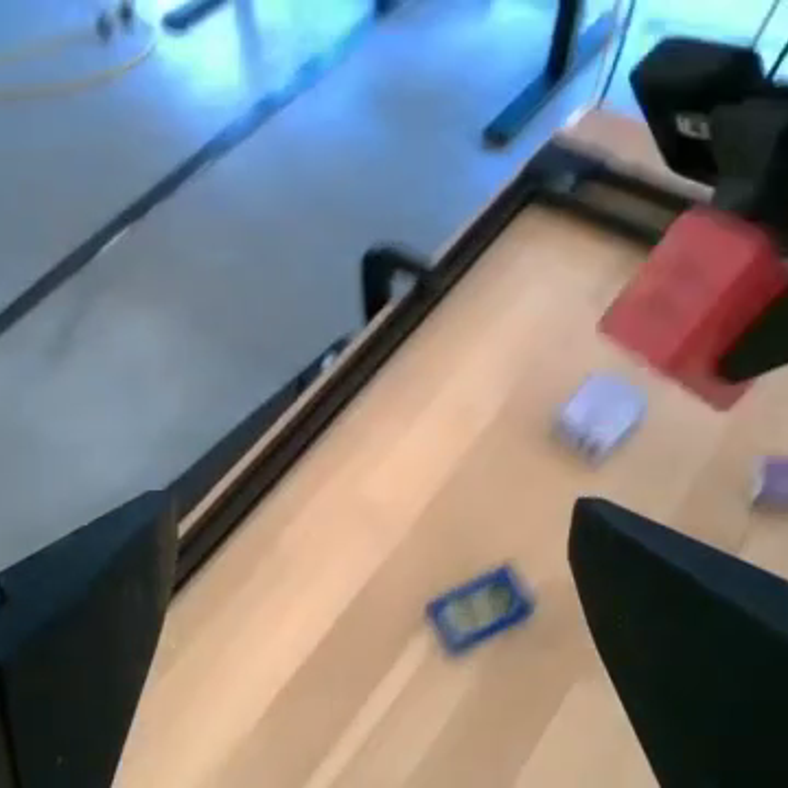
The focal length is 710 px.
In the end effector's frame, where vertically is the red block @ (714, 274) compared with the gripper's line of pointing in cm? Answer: 2.0 up
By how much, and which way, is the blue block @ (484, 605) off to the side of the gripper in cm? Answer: 10.8 right
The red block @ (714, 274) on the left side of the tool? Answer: no
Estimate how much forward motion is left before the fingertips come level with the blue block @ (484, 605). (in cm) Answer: 29.8
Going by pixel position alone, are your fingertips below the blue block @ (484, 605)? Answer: no
